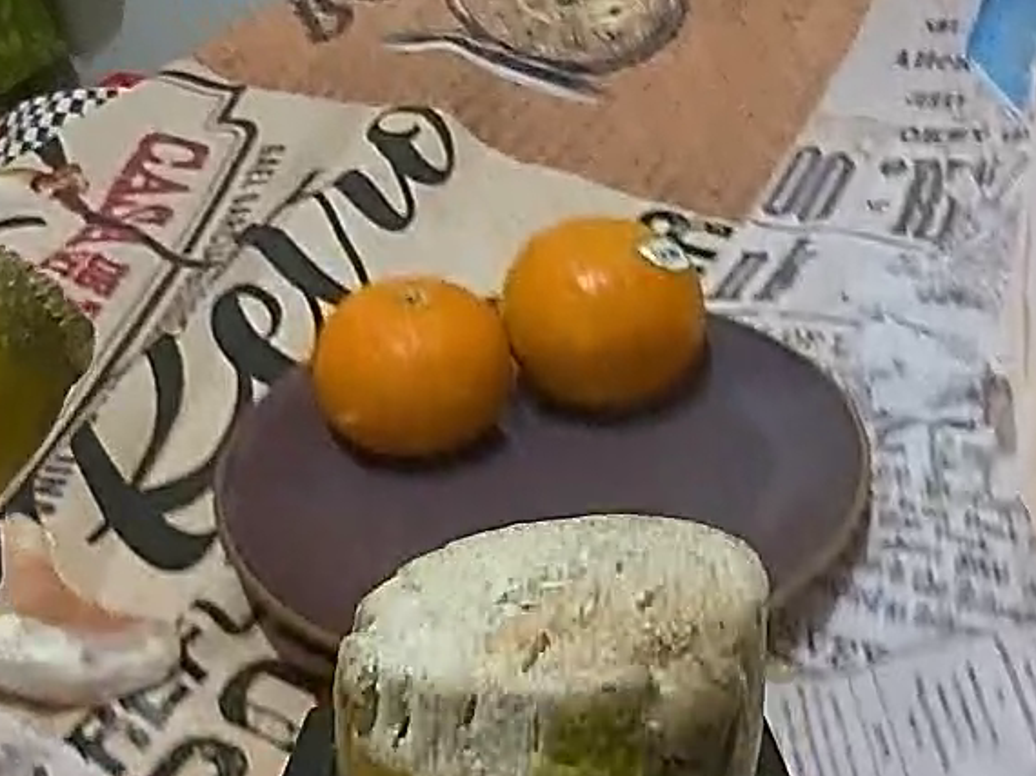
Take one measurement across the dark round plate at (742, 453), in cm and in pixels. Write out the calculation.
True size: about 19.0 cm
Opposite edges: (216, 513), (872, 456)
Apparent size = sqrt((872 - 216)^2 + (513 - 456)^2) = 658 px
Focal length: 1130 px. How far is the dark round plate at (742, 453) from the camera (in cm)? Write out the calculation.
Depth = focal length * true size / apparent size = 1130 * 19.0 / 658 = 32.6 cm
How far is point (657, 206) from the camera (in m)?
0.476
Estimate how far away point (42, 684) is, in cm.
28.8
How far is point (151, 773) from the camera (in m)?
0.278
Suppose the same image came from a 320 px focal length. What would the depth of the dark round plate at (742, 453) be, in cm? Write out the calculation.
Depth = focal length * true size / apparent size = 320 * 19.0 / 658 = 9.2 cm
